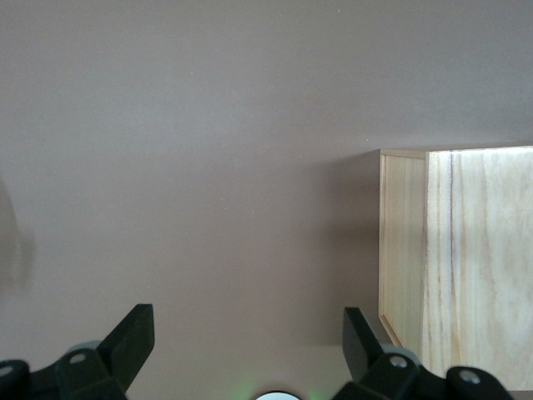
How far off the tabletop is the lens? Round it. 64 cm.
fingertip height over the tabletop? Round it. 49 cm.
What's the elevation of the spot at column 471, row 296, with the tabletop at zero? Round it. 21 cm.
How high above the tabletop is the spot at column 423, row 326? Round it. 22 cm.
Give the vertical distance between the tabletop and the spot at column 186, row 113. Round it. 0 cm.
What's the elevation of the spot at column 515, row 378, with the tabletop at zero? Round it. 21 cm.
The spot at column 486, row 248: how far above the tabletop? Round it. 21 cm.
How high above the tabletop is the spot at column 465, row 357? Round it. 21 cm.
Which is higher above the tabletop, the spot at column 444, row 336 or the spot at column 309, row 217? The spot at column 444, row 336.
